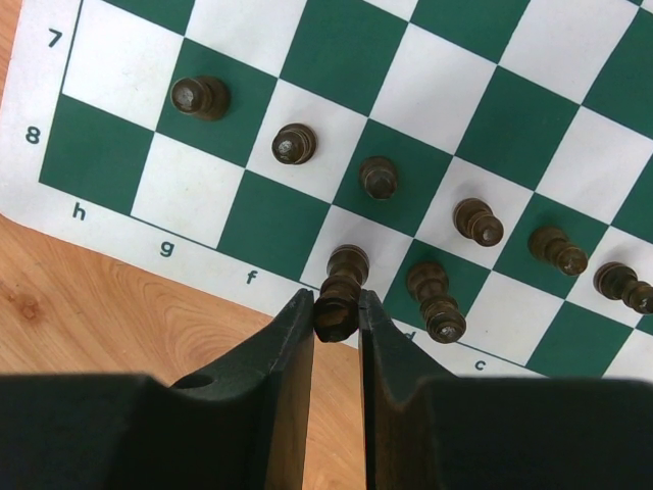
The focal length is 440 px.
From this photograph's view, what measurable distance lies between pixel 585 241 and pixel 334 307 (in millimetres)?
118

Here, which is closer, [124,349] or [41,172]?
[41,172]

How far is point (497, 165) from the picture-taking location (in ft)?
0.561

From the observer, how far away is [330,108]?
16.8 cm

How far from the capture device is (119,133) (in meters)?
0.175

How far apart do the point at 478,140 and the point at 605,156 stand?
2.07 inches

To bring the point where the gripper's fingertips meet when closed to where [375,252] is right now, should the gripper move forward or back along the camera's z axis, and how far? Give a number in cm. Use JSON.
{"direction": "forward", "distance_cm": 3.5}

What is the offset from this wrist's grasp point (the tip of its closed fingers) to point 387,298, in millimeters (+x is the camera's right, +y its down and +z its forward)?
(23, 5, 41)

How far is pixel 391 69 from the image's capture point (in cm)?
16.3

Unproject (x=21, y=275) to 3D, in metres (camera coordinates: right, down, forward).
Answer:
(-0.130, 0.013, 0.195)

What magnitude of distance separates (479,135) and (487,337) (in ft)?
0.293

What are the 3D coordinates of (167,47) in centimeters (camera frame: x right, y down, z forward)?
(-5.8, -7.3, 16.5)

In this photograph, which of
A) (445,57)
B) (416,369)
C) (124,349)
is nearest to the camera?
(416,369)

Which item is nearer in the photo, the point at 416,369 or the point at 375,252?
the point at 416,369

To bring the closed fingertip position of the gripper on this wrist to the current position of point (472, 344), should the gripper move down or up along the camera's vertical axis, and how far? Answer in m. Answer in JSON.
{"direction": "down", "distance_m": 0.026}

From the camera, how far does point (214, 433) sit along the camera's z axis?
0.164 ft

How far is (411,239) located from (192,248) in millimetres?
92

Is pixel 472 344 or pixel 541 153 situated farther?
pixel 472 344

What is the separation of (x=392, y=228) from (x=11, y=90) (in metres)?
0.155

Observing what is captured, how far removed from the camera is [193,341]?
20.1 centimetres

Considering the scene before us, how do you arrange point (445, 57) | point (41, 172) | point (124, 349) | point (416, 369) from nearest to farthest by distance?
1. point (416, 369)
2. point (445, 57)
3. point (41, 172)
4. point (124, 349)

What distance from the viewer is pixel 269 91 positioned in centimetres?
16.7

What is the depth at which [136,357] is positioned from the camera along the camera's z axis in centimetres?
20.5

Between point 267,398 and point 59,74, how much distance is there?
16.2 cm

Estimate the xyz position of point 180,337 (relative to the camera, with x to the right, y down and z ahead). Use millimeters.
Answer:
(-65, 41, 201)

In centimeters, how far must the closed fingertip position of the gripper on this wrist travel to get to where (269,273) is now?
4.9

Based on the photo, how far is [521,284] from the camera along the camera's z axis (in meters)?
0.185
